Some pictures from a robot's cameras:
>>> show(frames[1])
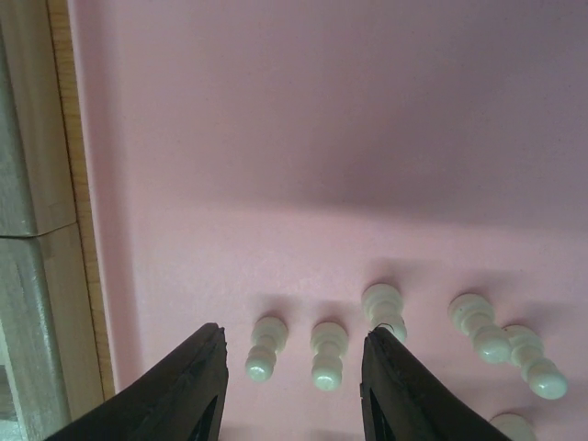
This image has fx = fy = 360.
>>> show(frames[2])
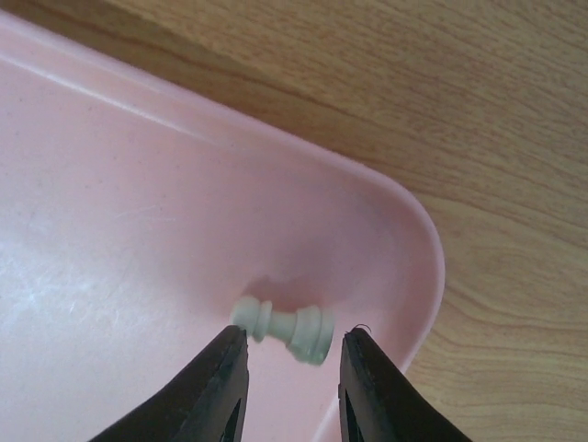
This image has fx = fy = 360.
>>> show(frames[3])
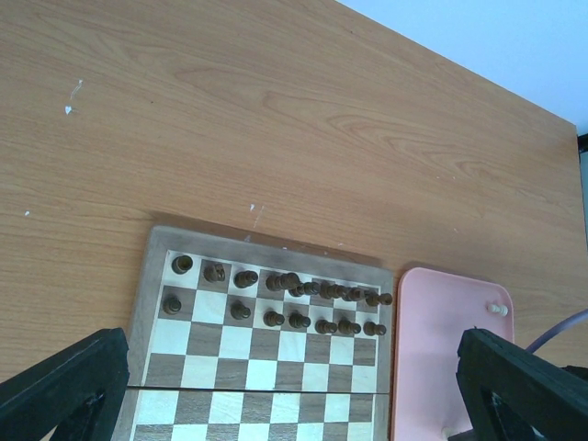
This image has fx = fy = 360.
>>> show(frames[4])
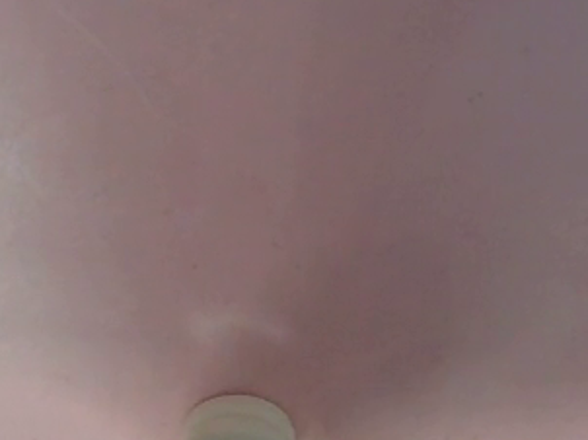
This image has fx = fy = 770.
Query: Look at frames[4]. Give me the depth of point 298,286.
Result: 9.1 cm
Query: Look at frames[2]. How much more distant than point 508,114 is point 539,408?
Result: 3.8 cm
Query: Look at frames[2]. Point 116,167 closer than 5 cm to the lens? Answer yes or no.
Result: No
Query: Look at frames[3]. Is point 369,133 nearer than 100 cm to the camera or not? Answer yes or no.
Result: Yes
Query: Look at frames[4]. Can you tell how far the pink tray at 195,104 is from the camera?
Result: 7.9 cm
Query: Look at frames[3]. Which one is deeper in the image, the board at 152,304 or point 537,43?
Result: Point 537,43
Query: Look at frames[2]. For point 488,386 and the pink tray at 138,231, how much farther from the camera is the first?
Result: 3.8 cm
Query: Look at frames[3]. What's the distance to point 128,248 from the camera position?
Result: 34.5 cm
